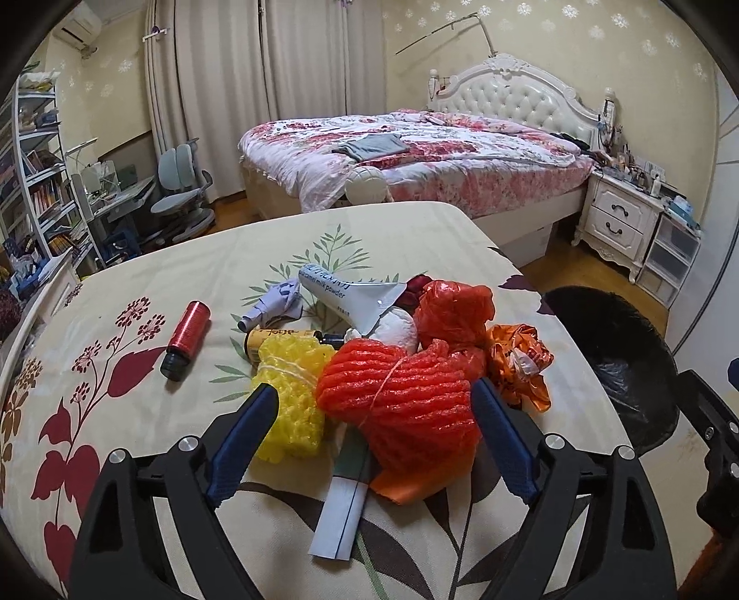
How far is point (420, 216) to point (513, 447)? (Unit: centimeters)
34.5 centimeters
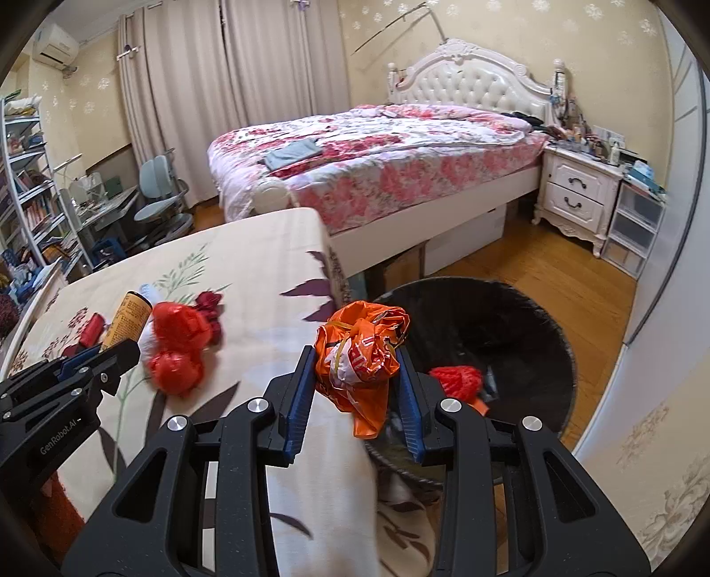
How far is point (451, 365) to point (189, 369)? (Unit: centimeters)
32.8 centimeters
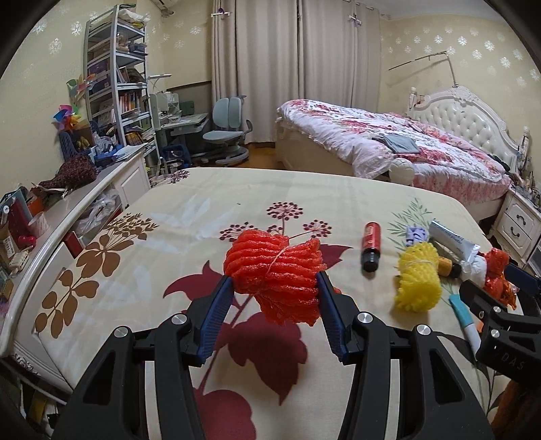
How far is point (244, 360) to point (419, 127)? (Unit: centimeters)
229.1 centimeters
